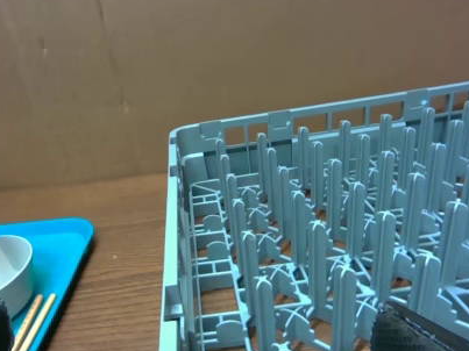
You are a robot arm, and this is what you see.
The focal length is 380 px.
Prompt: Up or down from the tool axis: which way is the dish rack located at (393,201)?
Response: down

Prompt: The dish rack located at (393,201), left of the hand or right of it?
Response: right

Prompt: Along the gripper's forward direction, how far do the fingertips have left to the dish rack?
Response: 0.301 m

